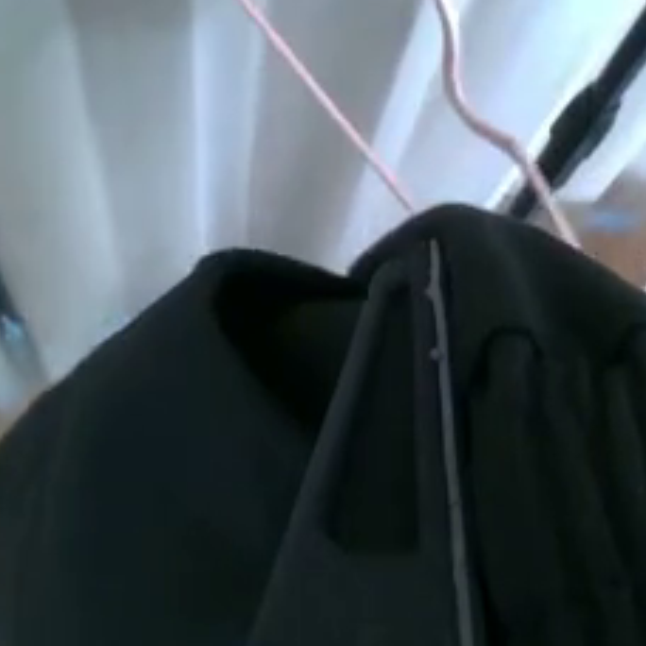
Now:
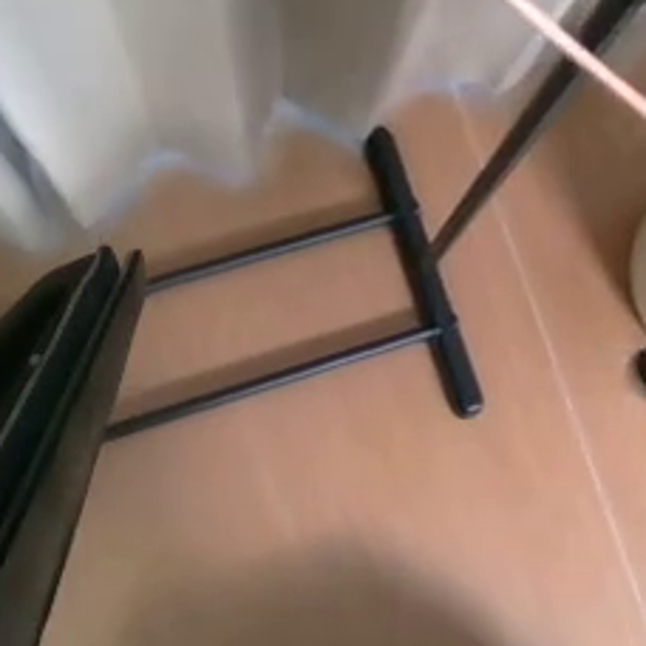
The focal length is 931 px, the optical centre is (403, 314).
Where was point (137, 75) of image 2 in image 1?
[117, 247]
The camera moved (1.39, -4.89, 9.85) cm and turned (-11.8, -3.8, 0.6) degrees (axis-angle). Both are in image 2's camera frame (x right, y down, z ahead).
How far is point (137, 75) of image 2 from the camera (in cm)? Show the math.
In image 1: (117, 247)
Lens distortion: small
With the camera's turn undone = (117, 247) rotated by (11.8, 3.8, -0.6) degrees = (173, 54)
Disparity in x = 173 - 137 = 36 px
Pixels from centre = 173 - 403 = -230 px
Depth = (focal length · move right - pixels from centre · move ahead) / disparity = (931 · 1.39 - (-230) · 9.85) / 36 = (1294.09 - (-2265.5)) / 36 = 3559.59 / 36 = 98.9 cm
